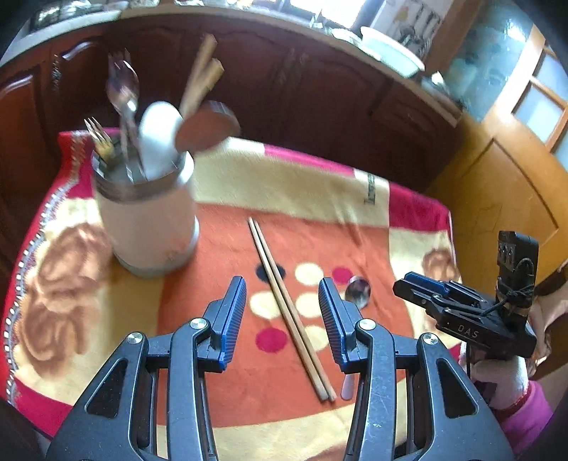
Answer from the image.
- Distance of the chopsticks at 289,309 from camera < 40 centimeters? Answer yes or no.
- yes
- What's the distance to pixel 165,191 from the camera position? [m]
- around 0.139 meters
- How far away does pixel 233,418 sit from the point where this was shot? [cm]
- around 14.8 centimeters
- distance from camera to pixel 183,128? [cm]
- around 12.8 centimeters
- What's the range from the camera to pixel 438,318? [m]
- around 0.139 meters
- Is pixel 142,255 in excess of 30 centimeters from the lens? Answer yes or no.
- no
